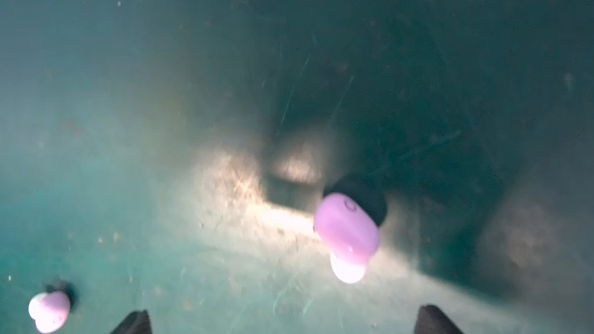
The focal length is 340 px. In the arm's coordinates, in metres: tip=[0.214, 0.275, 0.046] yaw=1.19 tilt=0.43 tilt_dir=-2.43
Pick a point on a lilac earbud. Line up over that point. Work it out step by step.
Lilac earbud: at (50, 303)
Spot straight below the gripper: (305, 251)
Gap right in the picture ≈ -0.137 m
Gap up in the picture ≈ -0.058 m
Picture right, in the arm's axes = (cos(yaw), sin(yaw)) = (cos(1.19), sin(1.19)) = (0.372, 0.928)
Picture up, in the arm's axes = (-sin(yaw), cos(yaw)) = (-0.928, 0.372)
Move = gap right · picture right + gap up · picture up = -0.137 · (0.372, 0.928) + (-0.058) · (-0.928, 0.372) = (0.003, -0.149) m
Target = tip + move = (0.214, 0.275) + (0.003, -0.149) = (0.217, 0.126) m
Distance to move = √(0.003² + (-0.149)²) = 0.149 m
Lined up to begin with (within 0.02 m)? 0.149 ≥ 0.02, so no
